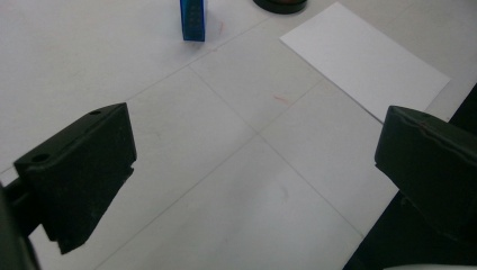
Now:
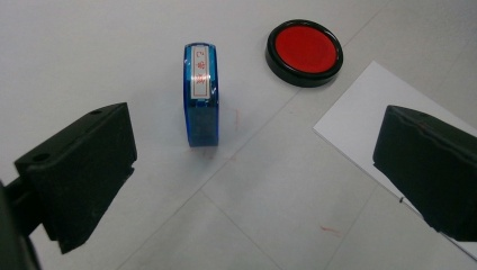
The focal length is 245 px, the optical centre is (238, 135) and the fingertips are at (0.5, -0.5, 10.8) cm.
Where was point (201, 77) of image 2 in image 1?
out of view
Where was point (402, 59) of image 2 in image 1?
[361, 3]
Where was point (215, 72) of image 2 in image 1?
out of view
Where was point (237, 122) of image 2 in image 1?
[221, 29]
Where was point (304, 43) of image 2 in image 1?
out of view
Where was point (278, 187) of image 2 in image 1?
[246, 70]
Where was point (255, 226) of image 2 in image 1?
[225, 90]
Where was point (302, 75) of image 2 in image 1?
[276, 2]
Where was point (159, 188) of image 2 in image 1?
[157, 61]
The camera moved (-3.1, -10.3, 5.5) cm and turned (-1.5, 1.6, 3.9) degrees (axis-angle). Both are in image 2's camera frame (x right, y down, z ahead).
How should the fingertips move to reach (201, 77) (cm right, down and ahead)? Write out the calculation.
Same point in image 1: out of view, so can't triangulate
Depth by eye: about 13.5 cm
Right of the camera = (x - centre x) * depth / focal length = (201 - 238) * 13.5 / 245 = -2.0 cm
Down from the camera = (y - centre y) * depth / focal length = (77 - 135) * 13.5 / 245 = -3.2 cm
From the fingertips = (right, down, depth) - fingertips = (-2.0, -3.2, 13.5) - (0.5, -0.5, 10.8) = (-2.5, -2.7, 2.7) cm
If I closed now, would that point be between the fingertips? no
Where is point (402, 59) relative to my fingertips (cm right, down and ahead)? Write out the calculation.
Same point in image 1: (361, 3)
Lens distortion: small
Corrected for the turn = (361, 3) rotated by (1.5, -1.6, -3.9) degrees = (345, -11)
Disparity in y = -11 - 59 = -70 px
Pixels from centre = -11 - 135 = -146 px
Depth = (focal length * move down - pixels from centre * move ahead) / disparity = (245 * (-10.3) - (-146) * 5.5) / (-70) = (-2523.5 - (-803)) / (-70) = -1720.5 / (-70) = 24.6 cm
Right of the camera = (x - centre x) * depth / focal length = (402 - 238) * 24.6 / 245 = 16.5 cm
Down from the camera = (y - centre y) * depth / focal length = (59 - 135) * 24.6 / 245 = -7.6 cm
From the fingertips = (right, down, depth) - fingertips = (16.5, -7.6, 24.6) - (0.5, -0.5, 10.8) = (16.0, -7.1, 13.8) cm
If I closed now, would that point be between the fingertips? no
